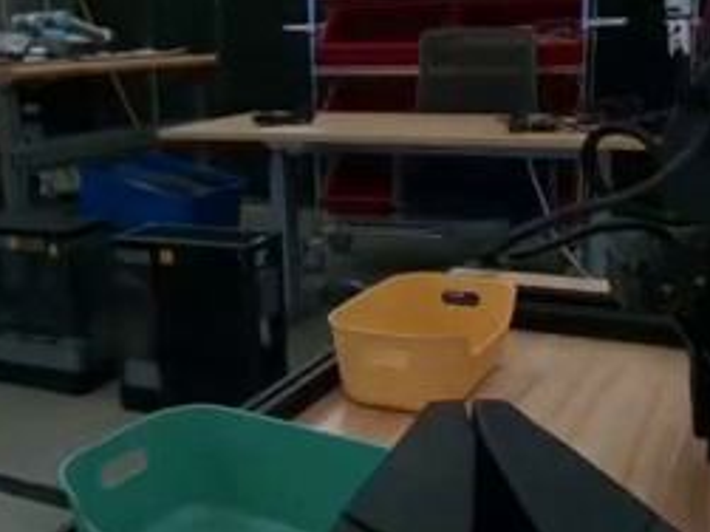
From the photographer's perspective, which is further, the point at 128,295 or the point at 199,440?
the point at 128,295

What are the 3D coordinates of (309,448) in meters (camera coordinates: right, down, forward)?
(-0.023, 0.094, 0.472)

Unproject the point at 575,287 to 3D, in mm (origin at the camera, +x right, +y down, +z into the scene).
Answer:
(210, 20, 863)

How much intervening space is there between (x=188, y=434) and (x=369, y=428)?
0.480 ft

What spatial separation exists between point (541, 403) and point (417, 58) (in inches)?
137.51

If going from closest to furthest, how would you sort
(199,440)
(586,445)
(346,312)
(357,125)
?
(199,440)
(586,445)
(346,312)
(357,125)

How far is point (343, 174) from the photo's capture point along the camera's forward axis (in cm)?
386.3

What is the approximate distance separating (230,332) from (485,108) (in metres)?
1.606

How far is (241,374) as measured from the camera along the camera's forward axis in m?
2.690

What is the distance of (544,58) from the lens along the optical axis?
3.744 meters

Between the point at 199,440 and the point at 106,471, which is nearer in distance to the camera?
the point at 106,471

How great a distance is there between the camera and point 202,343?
2708 mm

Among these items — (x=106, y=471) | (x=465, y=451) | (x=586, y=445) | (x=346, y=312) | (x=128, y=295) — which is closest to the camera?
(x=465, y=451)

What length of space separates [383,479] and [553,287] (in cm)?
79.8

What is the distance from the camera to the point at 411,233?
12.541ft

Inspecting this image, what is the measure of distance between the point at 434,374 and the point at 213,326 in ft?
6.989

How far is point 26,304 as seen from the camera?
2997 mm

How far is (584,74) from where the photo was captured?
3592 mm

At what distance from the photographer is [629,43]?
3.645 m

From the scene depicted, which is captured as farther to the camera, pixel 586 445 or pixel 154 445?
pixel 586 445

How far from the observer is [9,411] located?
9.090ft

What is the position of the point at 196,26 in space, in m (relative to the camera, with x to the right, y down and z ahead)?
(-0.786, -1.191, 4.618)

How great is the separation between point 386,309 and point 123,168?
3.158m
